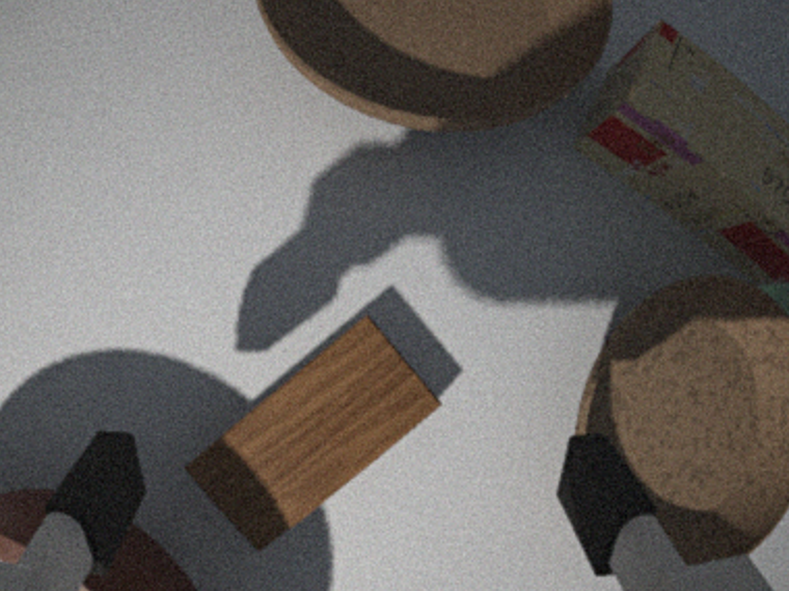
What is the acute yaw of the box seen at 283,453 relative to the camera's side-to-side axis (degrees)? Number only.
40
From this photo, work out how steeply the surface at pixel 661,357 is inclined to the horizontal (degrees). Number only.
0
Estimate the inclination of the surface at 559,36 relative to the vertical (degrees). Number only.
49
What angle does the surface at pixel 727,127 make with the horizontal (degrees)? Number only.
0
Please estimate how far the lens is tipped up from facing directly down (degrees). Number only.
7
